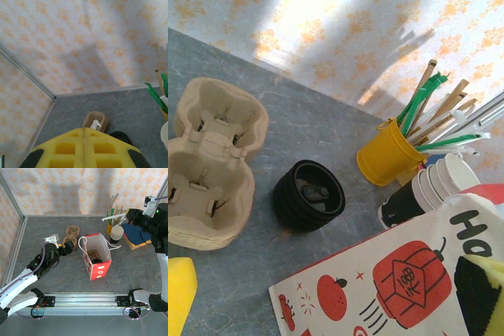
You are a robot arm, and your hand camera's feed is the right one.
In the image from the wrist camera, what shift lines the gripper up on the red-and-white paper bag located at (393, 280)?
right 4.9 centimetres; down 8.2 centimetres
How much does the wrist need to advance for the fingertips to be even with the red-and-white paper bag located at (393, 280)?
7.0 centimetres
